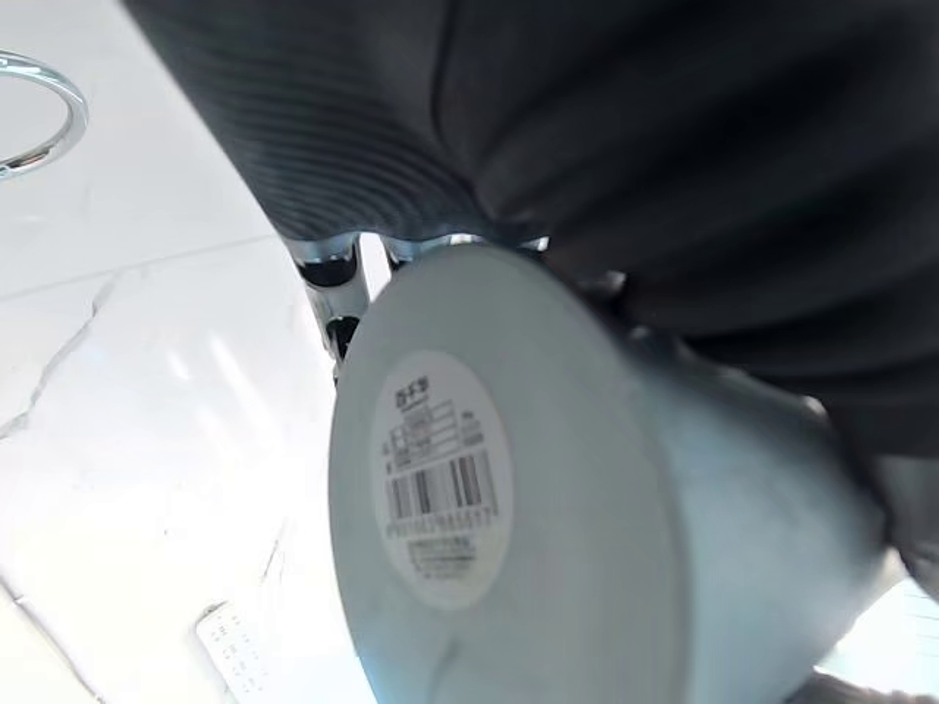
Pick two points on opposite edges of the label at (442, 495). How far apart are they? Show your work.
Actual span ≈ 4.7 cm
Edges: (442, 354), (442, 607)
Span in the image = 607 − 354 = 253 px
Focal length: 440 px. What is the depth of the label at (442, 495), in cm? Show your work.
Depth = focal length × actual span / span in the image = 440 × 4.7 / 253 = 8.2 cm
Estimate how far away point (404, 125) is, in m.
0.069
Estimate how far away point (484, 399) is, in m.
0.073
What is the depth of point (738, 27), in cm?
4.5
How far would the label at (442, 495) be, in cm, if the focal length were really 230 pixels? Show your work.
Depth = focal length × actual span / span in the image = 230 × 4.7 / 253 = 4.3 cm
